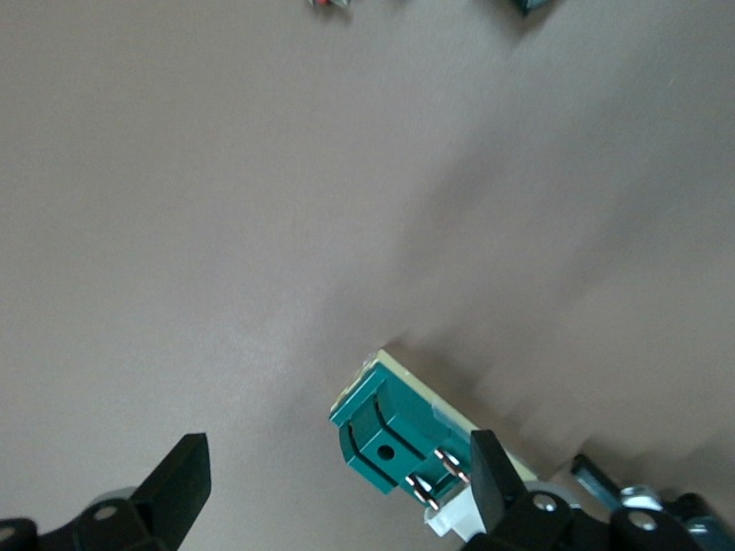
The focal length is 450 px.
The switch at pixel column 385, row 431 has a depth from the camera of 21.5cm.
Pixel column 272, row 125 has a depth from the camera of 23.8cm.
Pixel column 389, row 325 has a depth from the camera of 25.2cm.
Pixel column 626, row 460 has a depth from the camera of 24.7cm.
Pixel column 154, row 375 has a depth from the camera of 28.6cm.
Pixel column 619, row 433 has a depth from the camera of 24.5cm.
